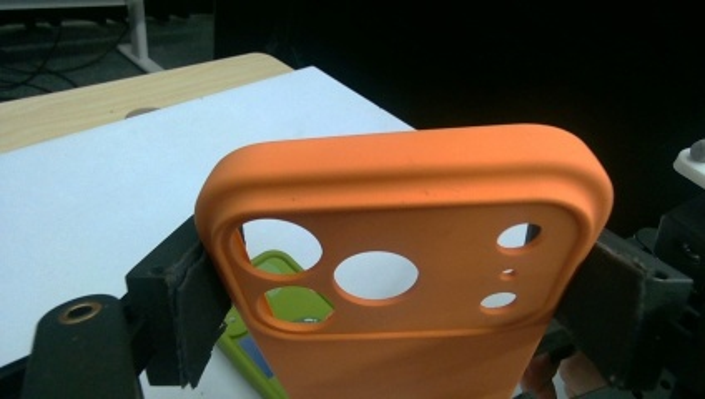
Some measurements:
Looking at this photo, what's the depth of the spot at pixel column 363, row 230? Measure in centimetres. 6.5 centimeters.
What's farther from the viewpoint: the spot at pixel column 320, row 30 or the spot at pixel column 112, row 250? The spot at pixel column 320, row 30.
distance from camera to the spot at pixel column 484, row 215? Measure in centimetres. 6.2 centimeters.
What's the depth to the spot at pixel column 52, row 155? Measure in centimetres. 28.3 centimeters.
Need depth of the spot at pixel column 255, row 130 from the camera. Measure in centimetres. 38.2 centimeters.
